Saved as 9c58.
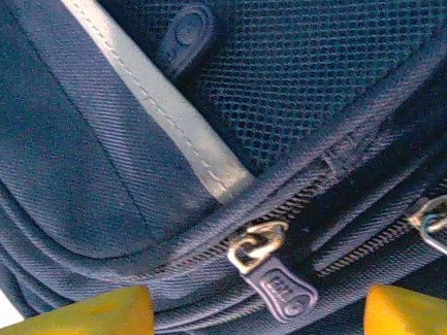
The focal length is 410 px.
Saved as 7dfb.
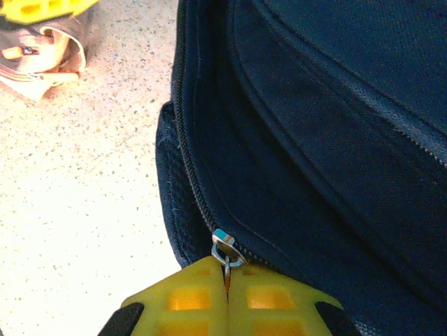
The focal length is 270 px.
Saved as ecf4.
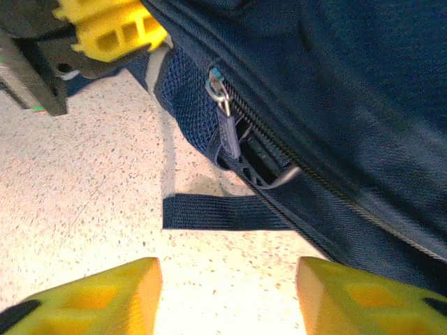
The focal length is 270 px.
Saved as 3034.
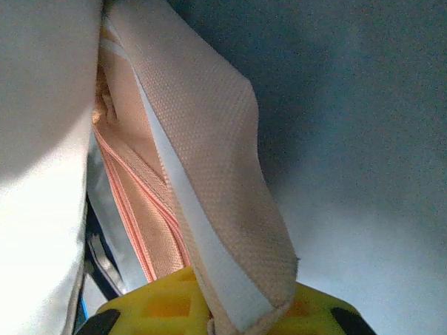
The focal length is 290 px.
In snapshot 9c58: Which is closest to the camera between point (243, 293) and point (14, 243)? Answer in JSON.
{"answer": "point (243, 293)"}
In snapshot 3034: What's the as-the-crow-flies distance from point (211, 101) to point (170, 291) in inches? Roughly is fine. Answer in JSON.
{"answer_in": 2}
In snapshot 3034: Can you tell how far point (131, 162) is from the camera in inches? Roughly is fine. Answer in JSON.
{"answer_in": 5}
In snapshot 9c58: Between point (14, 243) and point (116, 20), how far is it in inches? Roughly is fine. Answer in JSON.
{"answer_in": 3}
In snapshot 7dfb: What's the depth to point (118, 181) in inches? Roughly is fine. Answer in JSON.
{"answer_in": 9}
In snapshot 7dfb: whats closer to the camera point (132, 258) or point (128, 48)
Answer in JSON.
{"answer": "point (132, 258)"}
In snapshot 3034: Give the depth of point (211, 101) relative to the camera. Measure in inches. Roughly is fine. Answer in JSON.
{"answer_in": 3}
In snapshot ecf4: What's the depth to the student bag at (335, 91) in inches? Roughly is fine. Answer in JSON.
{"answer_in": 3}
